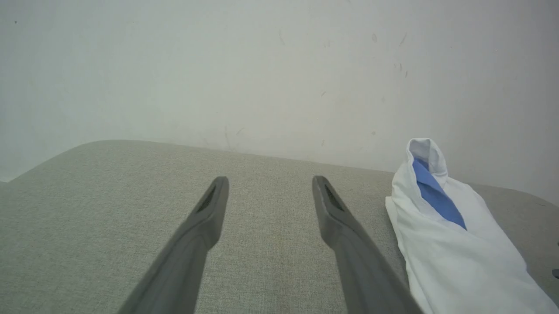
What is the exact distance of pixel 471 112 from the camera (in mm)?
525

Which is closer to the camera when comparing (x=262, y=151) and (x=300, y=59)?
(x=300, y=59)

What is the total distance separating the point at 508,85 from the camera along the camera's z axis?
0.490 meters

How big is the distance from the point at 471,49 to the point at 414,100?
0.156m

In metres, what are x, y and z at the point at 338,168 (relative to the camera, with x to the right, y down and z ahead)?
(0.122, 0.034, 0.434)

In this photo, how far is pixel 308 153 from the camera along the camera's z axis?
0.600 metres

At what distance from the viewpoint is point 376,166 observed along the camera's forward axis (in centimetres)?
60.9

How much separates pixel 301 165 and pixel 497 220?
1.097ft

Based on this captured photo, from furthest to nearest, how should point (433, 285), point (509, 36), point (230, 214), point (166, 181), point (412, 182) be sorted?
point (509, 36), point (166, 181), point (230, 214), point (412, 182), point (433, 285)

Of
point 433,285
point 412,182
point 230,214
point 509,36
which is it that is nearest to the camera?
point 433,285

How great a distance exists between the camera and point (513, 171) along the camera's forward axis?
0.602 meters

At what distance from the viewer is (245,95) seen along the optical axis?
52.9 cm

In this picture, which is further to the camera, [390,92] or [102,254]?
[390,92]

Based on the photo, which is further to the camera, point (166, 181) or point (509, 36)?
point (509, 36)

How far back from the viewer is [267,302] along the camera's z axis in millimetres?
187

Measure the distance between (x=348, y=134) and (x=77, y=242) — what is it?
1.797 feet

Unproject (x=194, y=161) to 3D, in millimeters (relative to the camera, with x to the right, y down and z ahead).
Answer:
(-154, 18, 403)

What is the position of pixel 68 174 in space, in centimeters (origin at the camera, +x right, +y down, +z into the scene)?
(-33.0, 3.6, 32.9)

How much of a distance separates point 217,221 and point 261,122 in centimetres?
49.5

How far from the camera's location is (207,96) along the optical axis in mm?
534

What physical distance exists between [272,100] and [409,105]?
13.32 inches

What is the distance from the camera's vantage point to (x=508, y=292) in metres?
0.158

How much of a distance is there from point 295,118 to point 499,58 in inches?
19.25
